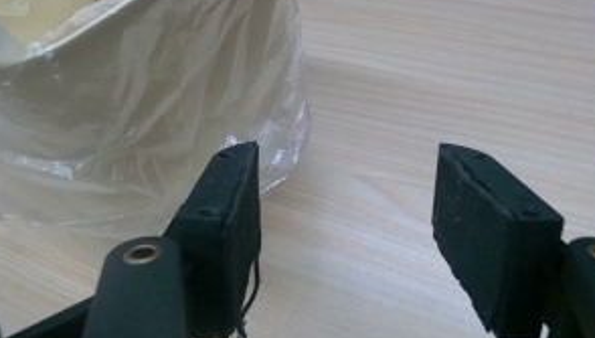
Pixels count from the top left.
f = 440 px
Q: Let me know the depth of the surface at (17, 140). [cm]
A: 12.6 cm
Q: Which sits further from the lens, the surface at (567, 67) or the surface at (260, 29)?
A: The surface at (567, 67)
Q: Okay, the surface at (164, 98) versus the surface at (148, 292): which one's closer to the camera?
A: The surface at (148, 292)
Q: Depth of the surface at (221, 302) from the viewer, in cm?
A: 7.5 cm
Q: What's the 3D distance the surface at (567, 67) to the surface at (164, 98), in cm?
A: 29.1 cm
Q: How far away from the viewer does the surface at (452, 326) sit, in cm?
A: 20.2 cm
